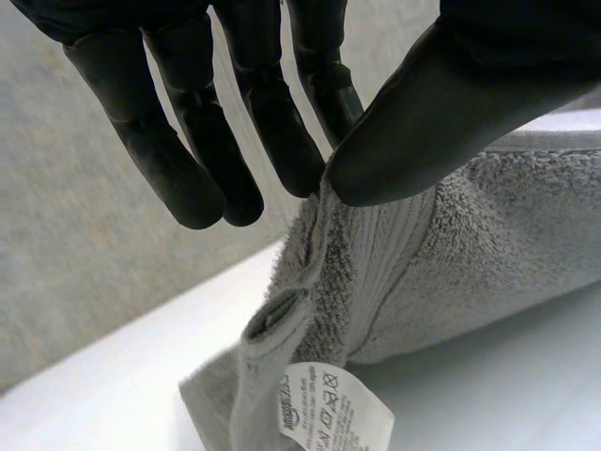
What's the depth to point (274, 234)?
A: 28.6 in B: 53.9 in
A: 28.6 in
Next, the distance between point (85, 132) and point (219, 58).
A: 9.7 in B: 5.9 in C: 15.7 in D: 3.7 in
A: 9.7 in
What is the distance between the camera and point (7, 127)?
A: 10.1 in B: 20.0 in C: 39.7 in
B: 20.0 in
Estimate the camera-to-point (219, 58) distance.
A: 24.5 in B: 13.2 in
A: 24.5 in
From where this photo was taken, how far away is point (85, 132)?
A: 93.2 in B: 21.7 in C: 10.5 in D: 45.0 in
B: 21.7 in
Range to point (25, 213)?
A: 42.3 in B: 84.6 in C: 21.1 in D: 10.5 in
C: 21.1 in
